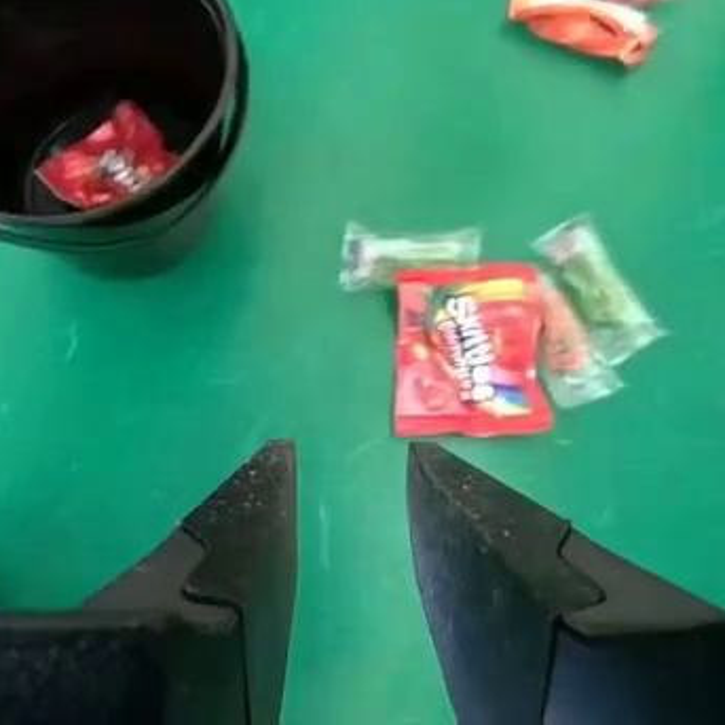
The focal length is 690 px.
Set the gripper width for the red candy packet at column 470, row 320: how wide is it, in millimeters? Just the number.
69
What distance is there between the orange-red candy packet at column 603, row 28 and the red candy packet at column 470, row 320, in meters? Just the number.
0.201
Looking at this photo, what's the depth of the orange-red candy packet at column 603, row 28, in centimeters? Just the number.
39.8
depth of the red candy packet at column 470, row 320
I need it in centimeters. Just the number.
35.1
